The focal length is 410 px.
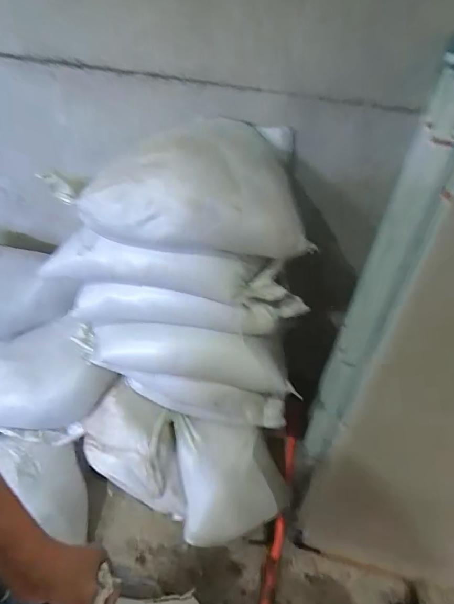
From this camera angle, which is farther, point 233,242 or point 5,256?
point 5,256

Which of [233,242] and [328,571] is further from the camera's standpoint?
[328,571]

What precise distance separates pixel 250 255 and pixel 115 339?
39.8cm

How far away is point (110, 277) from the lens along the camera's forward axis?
0.893 m

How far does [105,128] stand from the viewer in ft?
3.029

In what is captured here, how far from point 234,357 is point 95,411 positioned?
41.0 centimetres

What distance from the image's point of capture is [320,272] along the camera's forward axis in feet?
3.500

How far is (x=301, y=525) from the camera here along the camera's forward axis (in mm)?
1209

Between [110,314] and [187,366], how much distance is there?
22.1 centimetres

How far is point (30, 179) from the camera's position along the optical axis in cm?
107.4

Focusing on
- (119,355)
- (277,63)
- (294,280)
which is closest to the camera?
(277,63)

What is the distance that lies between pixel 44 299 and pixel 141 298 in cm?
39.9

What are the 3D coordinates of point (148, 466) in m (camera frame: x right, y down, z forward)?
(-0.211, 0.443, 1.101)

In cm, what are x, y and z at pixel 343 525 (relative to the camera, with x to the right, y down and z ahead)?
(33.6, 64.9, 118.5)

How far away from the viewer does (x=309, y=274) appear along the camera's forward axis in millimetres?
1082

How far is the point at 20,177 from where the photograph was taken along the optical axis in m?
1.081

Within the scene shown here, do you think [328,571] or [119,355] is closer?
[119,355]

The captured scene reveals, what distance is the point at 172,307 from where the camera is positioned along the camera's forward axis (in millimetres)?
929

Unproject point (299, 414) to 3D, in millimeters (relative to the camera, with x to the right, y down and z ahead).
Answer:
(220, 343, 1250)

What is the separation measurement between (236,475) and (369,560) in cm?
43.4

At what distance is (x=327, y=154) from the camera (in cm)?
95.4

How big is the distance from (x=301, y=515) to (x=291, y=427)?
0.844 ft

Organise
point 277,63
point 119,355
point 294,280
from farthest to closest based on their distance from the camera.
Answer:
point 294,280, point 119,355, point 277,63
